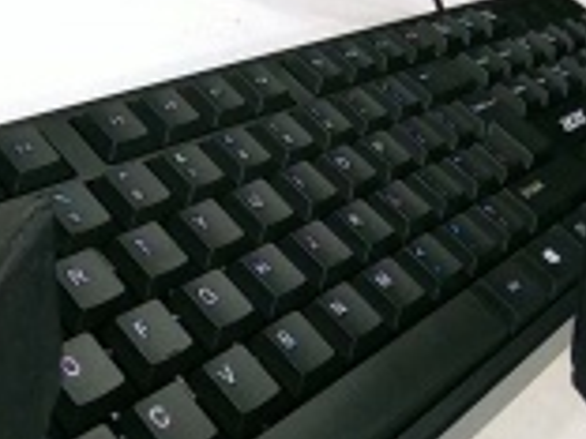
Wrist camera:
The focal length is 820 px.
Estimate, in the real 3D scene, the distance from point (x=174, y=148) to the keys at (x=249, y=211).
1.1 inches.
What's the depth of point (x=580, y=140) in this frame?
12.4 inches.
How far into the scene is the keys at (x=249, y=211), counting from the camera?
8.5 inches.
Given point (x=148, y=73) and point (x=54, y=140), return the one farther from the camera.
Point (x=148, y=73).
